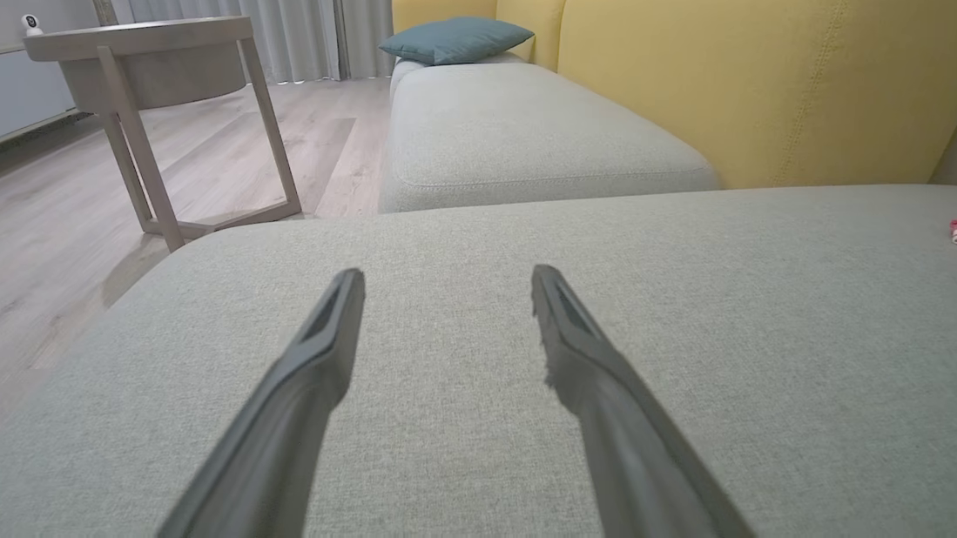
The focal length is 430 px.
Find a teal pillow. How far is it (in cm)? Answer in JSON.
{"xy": [459, 40], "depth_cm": 162.6}
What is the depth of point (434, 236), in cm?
42.6
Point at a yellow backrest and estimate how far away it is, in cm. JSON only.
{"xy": [791, 44], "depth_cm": 58.7}
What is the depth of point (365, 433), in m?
0.237
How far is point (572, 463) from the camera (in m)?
0.217
